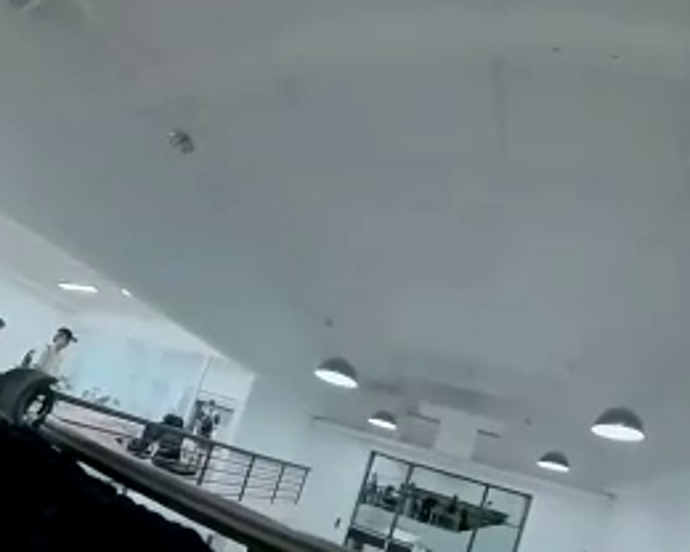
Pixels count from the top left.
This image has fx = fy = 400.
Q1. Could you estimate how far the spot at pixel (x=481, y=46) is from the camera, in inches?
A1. 89.6 in.

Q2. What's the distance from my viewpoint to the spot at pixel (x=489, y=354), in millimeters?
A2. 4729 mm.

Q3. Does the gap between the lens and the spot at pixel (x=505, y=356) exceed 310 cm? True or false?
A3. True.

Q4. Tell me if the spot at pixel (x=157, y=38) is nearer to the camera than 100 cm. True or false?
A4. False.

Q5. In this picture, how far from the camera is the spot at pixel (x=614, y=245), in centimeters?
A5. 300.7 cm.

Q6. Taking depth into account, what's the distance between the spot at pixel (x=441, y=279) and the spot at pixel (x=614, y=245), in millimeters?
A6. 1566 mm.

